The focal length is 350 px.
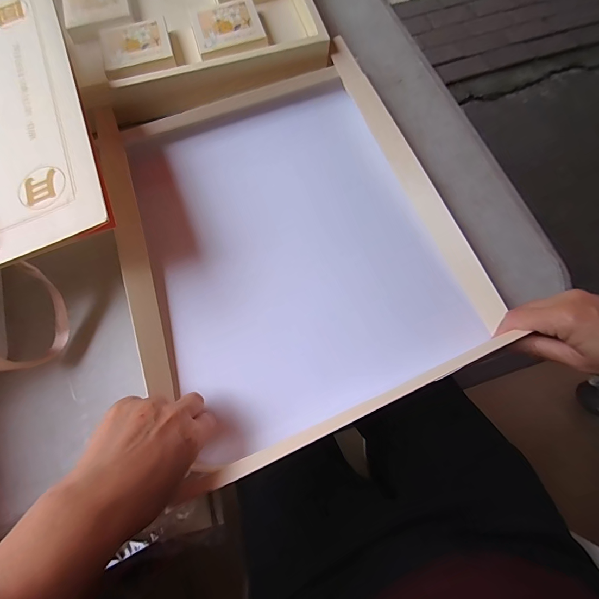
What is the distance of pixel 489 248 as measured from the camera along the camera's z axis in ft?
1.347

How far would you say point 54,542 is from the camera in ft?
0.593

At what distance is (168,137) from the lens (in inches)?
16.59

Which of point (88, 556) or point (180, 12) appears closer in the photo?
point (88, 556)

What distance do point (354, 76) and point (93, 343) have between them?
443 mm

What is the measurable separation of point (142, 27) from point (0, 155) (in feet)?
0.845

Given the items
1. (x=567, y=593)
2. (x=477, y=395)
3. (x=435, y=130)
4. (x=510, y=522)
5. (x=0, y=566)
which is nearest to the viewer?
(x=0, y=566)

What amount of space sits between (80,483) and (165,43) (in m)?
0.481

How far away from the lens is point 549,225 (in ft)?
5.316

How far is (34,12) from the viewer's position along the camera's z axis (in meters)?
0.360

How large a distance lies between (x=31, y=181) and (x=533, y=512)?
0.626 m

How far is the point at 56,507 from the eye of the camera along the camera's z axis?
0.630 ft

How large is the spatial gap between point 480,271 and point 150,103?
431 millimetres

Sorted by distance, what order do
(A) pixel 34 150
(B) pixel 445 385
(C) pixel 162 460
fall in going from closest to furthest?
(C) pixel 162 460
(A) pixel 34 150
(B) pixel 445 385

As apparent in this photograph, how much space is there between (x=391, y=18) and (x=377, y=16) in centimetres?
2.2

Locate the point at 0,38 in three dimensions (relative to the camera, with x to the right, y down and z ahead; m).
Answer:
(-0.328, -0.286, 0.352)

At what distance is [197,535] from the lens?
55.4cm

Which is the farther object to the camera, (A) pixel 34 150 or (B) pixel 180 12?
(B) pixel 180 12

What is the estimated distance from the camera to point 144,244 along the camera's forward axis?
1.220ft

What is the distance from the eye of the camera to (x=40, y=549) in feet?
0.580

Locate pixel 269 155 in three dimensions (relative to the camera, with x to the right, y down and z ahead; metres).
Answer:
(-0.040, -0.184, 0.439)

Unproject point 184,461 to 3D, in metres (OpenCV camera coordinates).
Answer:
(-0.083, 0.116, 0.252)

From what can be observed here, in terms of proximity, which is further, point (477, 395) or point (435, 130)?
point (477, 395)
